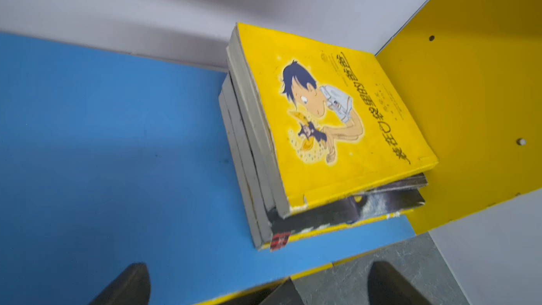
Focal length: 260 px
Imagine wiping the image blank with a sideways stroke beginning at the left border. Does the blue board at pixel (56, 167) vanish ahead of the centre point? yes
Would you disagree or agree with calling it a mistake to say the yellow book is right of the gripper from the camera's view? disagree
